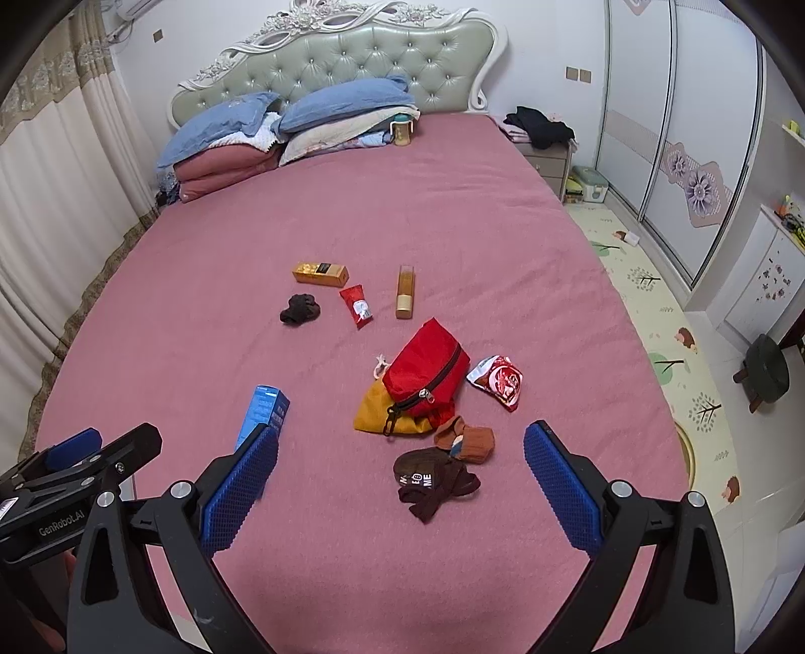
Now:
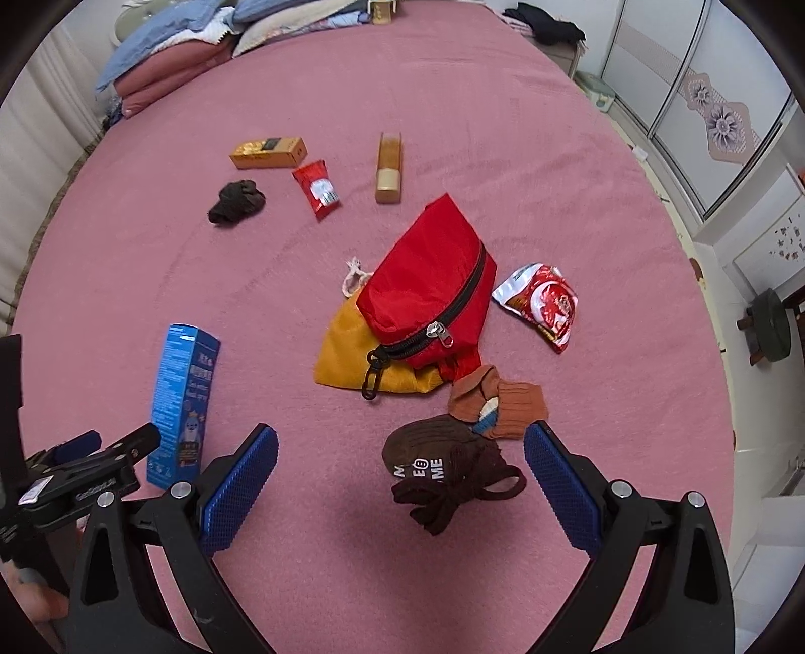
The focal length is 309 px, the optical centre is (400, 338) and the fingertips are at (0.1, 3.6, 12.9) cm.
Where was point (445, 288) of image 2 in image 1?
[431, 371]
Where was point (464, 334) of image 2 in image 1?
[441, 396]
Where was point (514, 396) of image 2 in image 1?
[473, 433]
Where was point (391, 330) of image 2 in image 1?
[400, 393]
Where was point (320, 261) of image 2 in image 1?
[359, 356]
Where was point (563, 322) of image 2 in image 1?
[511, 391]
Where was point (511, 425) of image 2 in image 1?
[470, 450]
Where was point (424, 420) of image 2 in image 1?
[419, 449]
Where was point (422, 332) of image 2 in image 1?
[417, 394]
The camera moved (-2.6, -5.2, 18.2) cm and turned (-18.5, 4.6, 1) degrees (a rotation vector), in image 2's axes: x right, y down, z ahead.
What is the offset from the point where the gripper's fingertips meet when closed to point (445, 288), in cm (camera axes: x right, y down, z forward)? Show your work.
Same point in image 1: (431, 371)
Lens distortion: small
With the camera's turn undone = (431, 371) rotated by (18.5, -4.6, -1) degrees = (406, 270)
Shift in x = 406 - 445 = -39 px
Pixels from centre = 406 - 400 = 6 px
Depth = (focal length · move right - pixels from centre · move ahead) / shift = (309 · (-2.6) - 6 · 18.2) / (-39) = (-803.4 - 109.2) / (-39) = -912.6 / (-39) = 23.4 cm
Right of the camera = (x - centre x) · depth / focal length = (445 - 400) · 23.4 / 309 = 3.4 cm
Down from the camera = (y - centre y) · depth / focal length = (288 - 338) · 23.4 / 309 = -3.8 cm
From the fingertips = (right, down, depth) - fingertips = (3.4, -3.8, 23.4) - (0.1, 3.6, 12.9) = (3.3, -7.4, 10.5) cm
Between the fingers? no
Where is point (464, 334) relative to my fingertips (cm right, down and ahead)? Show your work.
Same point in image 1: (441, 396)
Lens distortion: small
With the camera's turn undone = (441, 396) rotated by (18.5, -4.6, -1) degrees = (416, 295)
Shift in x = 416 - 464 = -48 px
Pixels from centre = 416 - 400 = 16 px
Depth = (focal length · move right - pixels from centre · move ahead) / shift = (309 · (-2.6) - 16 · 18.2) / (-48) = (-803.4 - 291.2) / (-48) = -1094.6 / (-48) = 22.8 cm
Right of the camera = (x - centre x) · depth / focal length = (464 - 400) · 22.8 / 309 = 4.7 cm
Down from the camera = (y - centre y) · depth / focal length = (334 - 338) · 22.8 / 309 = -0.3 cm
From the fingertips = (right, down, depth) - fingertips = (4.7, -0.3, 22.8) - (0.1, 3.6, 12.9) = (4.6, -3.9, 9.9) cm
Between the fingers? no
